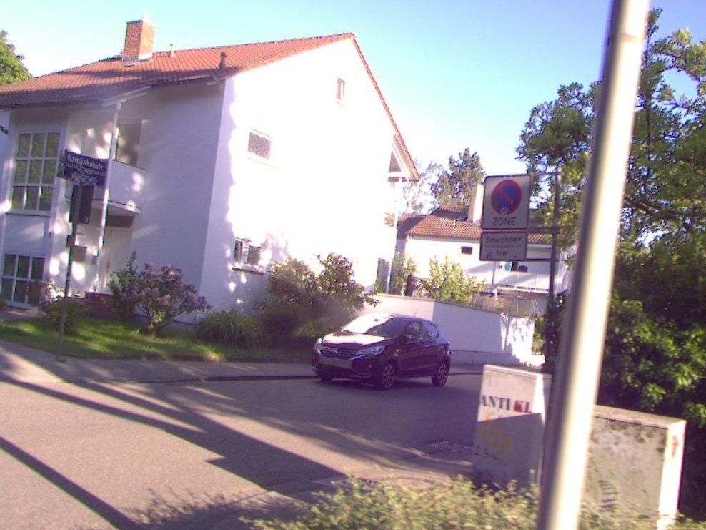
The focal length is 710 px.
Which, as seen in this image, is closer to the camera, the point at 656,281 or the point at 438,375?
the point at 656,281

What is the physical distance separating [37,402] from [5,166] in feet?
57.7

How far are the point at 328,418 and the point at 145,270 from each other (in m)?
11.2

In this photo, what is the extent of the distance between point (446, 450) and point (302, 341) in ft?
31.4

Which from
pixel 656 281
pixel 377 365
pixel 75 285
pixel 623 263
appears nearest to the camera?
pixel 623 263

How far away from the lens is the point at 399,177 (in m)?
26.4

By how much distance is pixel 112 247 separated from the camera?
814 inches

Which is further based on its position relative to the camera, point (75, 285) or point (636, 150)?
point (75, 285)

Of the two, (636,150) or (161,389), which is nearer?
(636,150)

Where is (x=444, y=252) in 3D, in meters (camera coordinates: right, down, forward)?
(5.96, -0.76, 45.70)

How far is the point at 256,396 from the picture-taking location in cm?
1140

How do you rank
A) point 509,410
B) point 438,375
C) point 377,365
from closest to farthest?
point 509,410
point 377,365
point 438,375

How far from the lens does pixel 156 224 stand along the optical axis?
19631 millimetres

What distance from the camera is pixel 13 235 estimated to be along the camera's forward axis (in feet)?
68.9

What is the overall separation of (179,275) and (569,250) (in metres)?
9.90

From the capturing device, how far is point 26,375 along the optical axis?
1045 cm

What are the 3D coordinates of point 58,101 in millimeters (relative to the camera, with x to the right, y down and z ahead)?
(-7577, -4031, 19663)

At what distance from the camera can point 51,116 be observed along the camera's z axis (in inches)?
810

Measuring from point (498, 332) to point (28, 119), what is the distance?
1677 cm

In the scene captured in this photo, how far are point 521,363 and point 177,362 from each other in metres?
18.2

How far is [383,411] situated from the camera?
1128 cm

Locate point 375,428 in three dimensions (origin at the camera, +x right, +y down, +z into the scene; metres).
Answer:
(0.31, 2.15, 9.52)

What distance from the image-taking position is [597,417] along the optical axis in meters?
2.33
